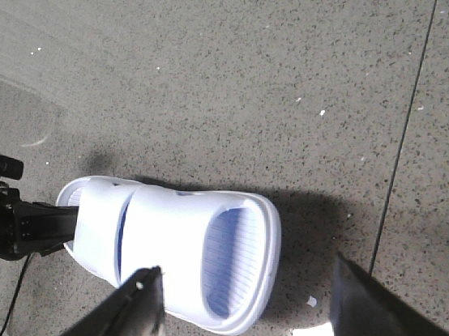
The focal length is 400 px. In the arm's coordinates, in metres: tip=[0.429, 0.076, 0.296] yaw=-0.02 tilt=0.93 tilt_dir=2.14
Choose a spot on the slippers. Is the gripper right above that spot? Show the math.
Slippers: at (183, 243)
Where the gripper would land: (422, 318)
Gap right in the image: about -0.123 m
Gap up in the image: about 0.051 m
Image right, in the arm's axes = (cos(yaw), sin(yaw)) = (cos(-0.02), sin(-0.02)) = (1.000, -0.020)
Image up, in the arm's axes = (-sin(yaw), cos(yaw)) = (0.020, 1.000)
Move = gap right * image right + gap up * image up = -0.123 * (1.000, -0.020) + 0.051 * (0.020, 1.000) = (-0.122, 0.053) m
Target = tip + move = (0.429, 0.076) + (-0.122, 0.053) = (0.307, 0.129) m
Distance to move = sqrt((-0.122)^2 + 0.053^2) = 0.133 m
Lined up (within 0.02 m)? 0.133 >= 0.02, so no
